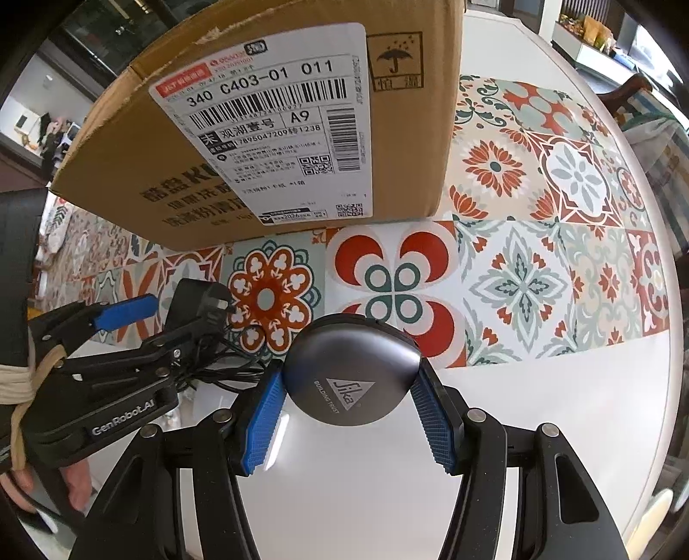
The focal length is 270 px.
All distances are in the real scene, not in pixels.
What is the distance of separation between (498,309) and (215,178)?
0.600 feet

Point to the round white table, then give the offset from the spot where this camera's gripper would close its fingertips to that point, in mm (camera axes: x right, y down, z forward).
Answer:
(560,409), offset (149, 43, 1)

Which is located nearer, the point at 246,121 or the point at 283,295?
the point at 246,121

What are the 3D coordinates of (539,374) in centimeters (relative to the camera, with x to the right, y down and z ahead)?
(12.8, 5.2, 14.0)

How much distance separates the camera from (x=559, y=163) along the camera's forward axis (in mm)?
158

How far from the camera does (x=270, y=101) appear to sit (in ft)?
0.23

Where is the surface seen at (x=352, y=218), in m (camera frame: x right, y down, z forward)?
(0.003, -0.051, 0.169)

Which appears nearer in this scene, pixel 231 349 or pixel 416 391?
pixel 416 391

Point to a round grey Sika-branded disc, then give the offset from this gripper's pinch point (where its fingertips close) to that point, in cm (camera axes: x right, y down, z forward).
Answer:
[351,371], offset (0.0, -0.8, -2.8)

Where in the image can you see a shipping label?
[267,116]

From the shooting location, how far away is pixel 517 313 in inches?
5.92

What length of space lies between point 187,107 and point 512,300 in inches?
7.97

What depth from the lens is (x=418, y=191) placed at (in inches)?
5.34

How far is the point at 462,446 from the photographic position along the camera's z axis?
0.07m

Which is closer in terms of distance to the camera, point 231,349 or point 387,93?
point 387,93

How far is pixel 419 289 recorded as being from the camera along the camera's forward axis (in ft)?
0.55

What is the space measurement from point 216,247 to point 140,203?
0.09 m

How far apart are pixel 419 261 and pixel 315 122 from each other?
113mm

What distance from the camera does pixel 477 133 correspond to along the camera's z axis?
0.18 m

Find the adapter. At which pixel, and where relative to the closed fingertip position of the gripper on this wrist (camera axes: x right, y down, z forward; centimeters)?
(194, 302), offset (-11.2, -3.3, 4.0)

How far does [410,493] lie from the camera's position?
14.2 centimetres
